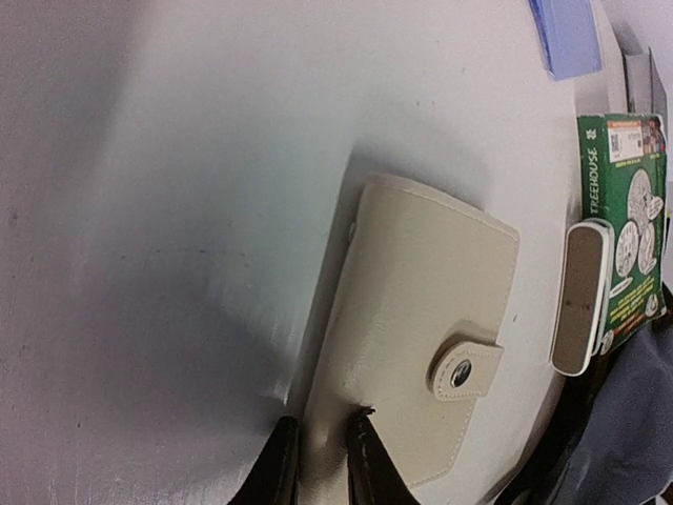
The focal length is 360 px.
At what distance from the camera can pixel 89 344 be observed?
0.213 ft

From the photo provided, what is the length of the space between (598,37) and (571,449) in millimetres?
378

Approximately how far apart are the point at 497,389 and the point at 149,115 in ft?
0.64

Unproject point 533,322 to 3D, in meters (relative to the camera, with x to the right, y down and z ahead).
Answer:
(0.120, 0.044, 0.181)

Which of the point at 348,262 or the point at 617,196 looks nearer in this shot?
the point at 348,262

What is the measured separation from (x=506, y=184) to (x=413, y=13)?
0.08 metres

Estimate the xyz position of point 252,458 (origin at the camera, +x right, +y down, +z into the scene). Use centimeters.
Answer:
(-2.2, 6.2, 9.1)

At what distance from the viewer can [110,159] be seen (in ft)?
0.21

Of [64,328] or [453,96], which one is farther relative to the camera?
[453,96]

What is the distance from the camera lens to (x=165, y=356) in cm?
7.5

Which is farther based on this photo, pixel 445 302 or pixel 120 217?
pixel 445 302

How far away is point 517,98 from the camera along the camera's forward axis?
5.72 inches

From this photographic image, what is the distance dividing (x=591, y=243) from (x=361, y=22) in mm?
189

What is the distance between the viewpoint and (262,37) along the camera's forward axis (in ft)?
0.25

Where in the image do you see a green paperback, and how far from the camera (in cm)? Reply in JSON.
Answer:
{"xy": [621, 231], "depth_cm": 20.5}

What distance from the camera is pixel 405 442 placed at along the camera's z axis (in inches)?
3.99

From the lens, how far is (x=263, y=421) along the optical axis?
9.2 centimetres

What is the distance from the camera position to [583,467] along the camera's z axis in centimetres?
19.5
